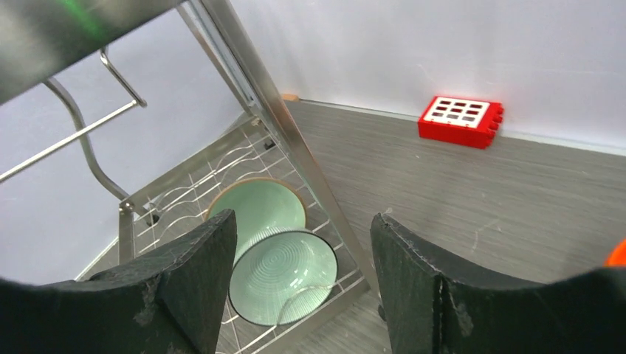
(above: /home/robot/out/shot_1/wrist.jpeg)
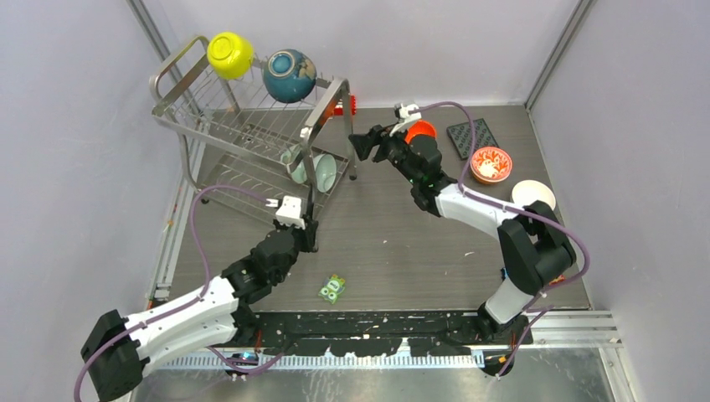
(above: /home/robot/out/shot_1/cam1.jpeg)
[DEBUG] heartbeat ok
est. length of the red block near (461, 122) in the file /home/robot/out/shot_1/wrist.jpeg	10.4cm
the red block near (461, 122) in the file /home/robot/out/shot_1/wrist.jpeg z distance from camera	44.3cm
